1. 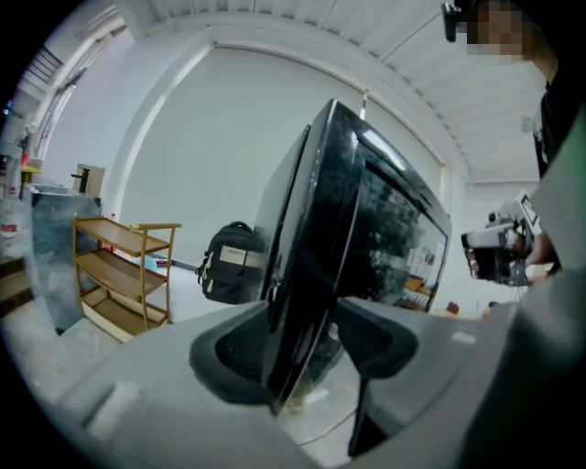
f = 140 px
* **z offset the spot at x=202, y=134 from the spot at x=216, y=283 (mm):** 112
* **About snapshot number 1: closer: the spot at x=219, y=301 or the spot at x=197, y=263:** spot at x=219, y=301
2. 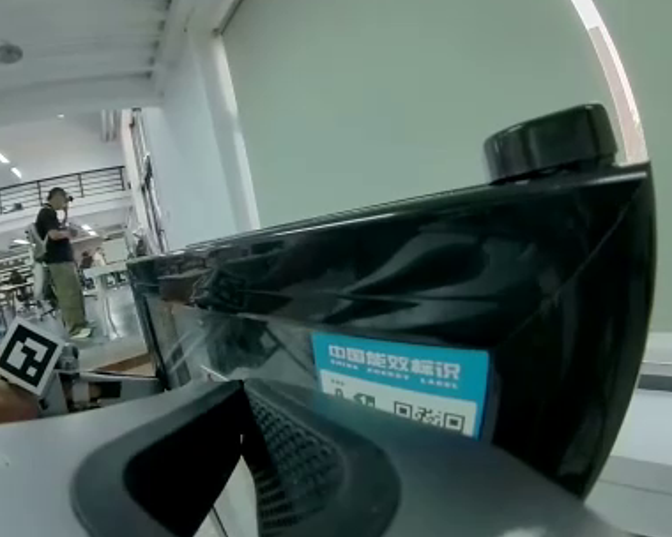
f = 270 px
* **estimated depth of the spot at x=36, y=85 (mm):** 1089
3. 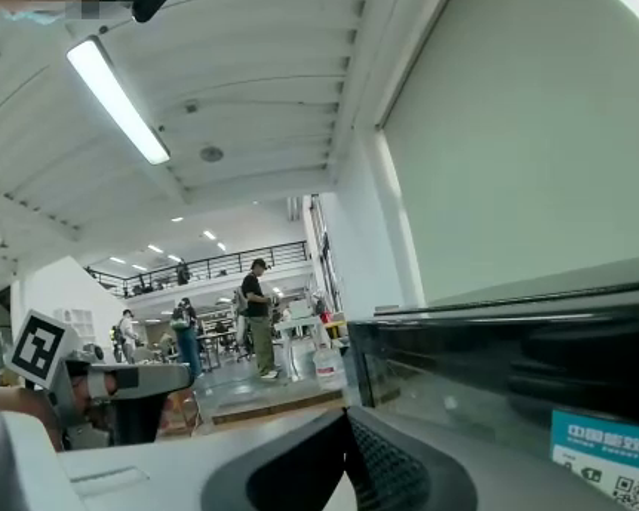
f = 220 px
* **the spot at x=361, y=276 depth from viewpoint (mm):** 2535
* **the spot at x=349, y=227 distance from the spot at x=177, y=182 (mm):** 2144
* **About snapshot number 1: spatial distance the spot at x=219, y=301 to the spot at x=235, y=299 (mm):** 102
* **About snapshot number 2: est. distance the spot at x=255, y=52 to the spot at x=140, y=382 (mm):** 1795
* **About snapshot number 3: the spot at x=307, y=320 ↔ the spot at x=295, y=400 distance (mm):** 1077
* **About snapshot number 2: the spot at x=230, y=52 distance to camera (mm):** 1424
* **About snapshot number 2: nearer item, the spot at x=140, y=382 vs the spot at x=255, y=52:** spot at x=140, y=382
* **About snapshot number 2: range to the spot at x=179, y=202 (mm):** 2360
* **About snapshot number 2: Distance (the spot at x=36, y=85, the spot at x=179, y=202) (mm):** 1925
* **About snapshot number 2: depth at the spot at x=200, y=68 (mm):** 1385
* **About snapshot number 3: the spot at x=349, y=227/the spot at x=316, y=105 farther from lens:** spot at x=349, y=227
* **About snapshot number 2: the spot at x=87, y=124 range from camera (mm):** 3367
